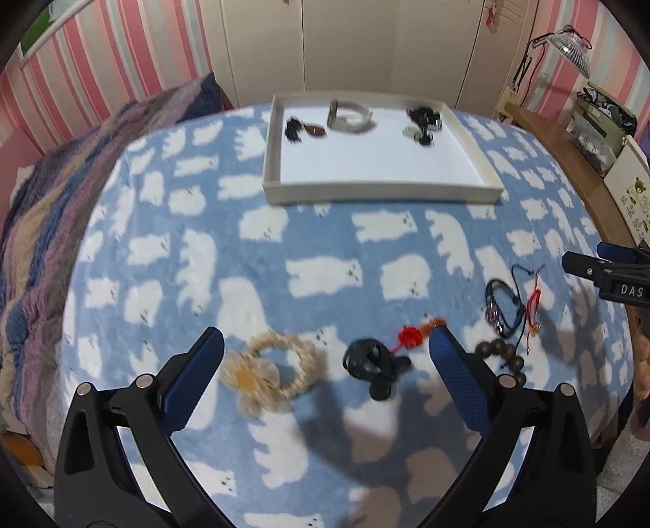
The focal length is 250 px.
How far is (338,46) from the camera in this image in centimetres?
77.0

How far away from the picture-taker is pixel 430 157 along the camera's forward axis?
0.344 metres

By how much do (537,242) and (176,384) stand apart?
1.433ft

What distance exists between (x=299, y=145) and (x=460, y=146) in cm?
28.2

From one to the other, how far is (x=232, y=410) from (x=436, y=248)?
0.894 feet

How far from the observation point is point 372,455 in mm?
170

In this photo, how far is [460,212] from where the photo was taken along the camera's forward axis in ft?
0.973

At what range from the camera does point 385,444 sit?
175 millimetres

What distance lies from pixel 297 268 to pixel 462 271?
186 millimetres

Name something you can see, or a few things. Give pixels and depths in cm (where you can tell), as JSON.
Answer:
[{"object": "shallow white tray", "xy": [281, 163], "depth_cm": 32.3}, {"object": "red knot charm", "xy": [411, 336], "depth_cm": 21.5}, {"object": "straw flower ring", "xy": [272, 371]}, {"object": "pale bangle", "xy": [350, 116]}, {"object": "striped quilt", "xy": [61, 202]}]

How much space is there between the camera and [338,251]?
10.38 inches

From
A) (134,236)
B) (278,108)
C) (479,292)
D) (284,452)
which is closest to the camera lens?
(284,452)

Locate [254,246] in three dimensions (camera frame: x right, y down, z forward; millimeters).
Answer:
(-76, -14, 264)

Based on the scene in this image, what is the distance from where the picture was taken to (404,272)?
25.4 cm

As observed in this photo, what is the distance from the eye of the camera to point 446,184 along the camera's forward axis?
27.1 centimetres

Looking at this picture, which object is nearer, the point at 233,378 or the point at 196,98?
the point at 233,378

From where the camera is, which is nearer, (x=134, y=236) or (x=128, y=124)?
(x=134, y=236)

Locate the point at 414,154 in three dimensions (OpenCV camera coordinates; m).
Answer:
(0.138, -0.161, 0.344)
